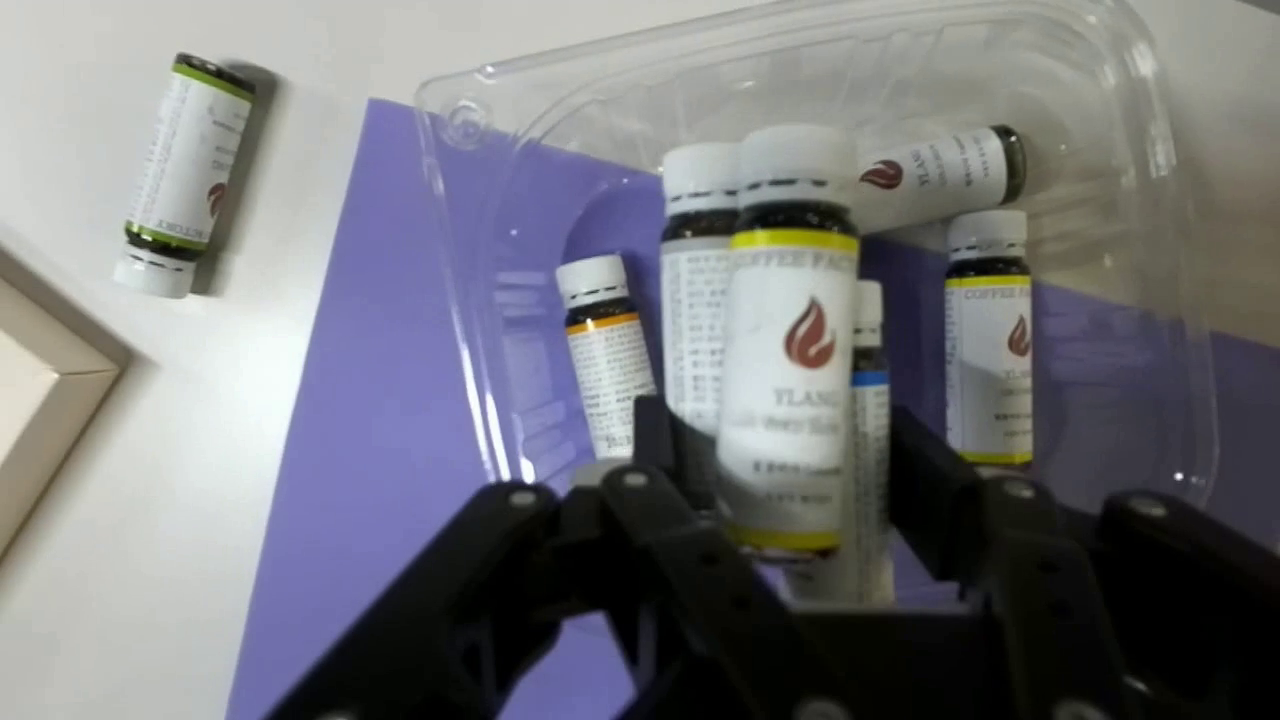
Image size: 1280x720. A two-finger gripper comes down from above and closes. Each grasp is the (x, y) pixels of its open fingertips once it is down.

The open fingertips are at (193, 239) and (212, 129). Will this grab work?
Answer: No

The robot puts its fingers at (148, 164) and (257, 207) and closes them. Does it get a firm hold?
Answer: Yes

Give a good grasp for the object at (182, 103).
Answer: [[148, 301], [251, 63]]

